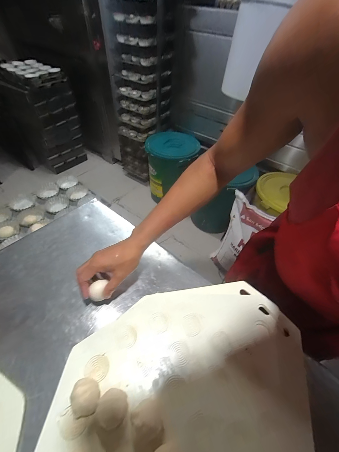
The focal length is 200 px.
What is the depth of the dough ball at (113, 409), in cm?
31.8
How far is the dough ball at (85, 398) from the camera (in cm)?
32.8
